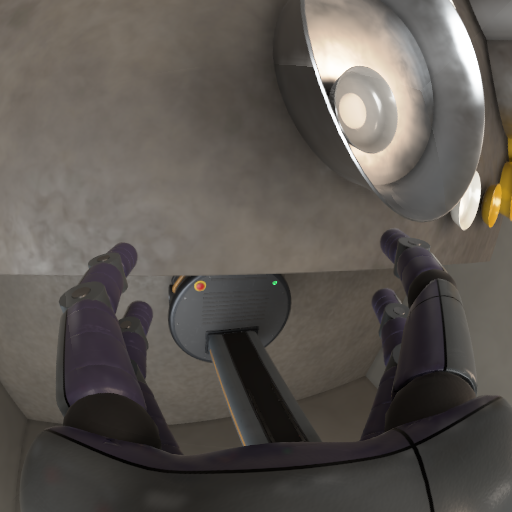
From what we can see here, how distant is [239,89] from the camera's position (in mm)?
271

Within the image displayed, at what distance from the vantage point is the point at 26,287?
2.860 ft

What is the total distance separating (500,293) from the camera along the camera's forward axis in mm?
1180

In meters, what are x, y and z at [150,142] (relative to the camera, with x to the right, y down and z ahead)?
(-0.131, -0.141, 0.262)

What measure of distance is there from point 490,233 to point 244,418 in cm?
137.3

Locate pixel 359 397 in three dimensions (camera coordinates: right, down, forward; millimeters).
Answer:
(1120, 1531, 2175)

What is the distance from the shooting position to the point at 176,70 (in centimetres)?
23.3

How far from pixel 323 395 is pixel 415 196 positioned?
2.444 metres

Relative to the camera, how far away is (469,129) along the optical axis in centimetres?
33.1

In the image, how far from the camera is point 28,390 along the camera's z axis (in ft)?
3.437

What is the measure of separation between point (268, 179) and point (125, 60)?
0.261 m

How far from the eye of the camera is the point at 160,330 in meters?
1.263

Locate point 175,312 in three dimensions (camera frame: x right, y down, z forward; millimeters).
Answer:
(-334, 234, 959)

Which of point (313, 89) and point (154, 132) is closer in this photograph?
point (313, 89)

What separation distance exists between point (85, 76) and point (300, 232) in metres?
0.394

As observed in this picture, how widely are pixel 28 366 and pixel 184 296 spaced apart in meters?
1.356

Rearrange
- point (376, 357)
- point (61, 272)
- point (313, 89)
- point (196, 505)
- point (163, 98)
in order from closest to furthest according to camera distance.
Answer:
point (196, 505), point (313, 89), point (163, 98), point (61, 272), point (376, 357)

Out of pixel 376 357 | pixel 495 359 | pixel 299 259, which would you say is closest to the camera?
pixel 299 259

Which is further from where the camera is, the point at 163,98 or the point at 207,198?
the point at 207,198

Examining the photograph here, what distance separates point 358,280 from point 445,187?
142.5cm

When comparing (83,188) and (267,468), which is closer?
(267,468)

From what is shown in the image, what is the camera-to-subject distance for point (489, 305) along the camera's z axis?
1.265 metres

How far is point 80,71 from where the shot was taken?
0.608ft
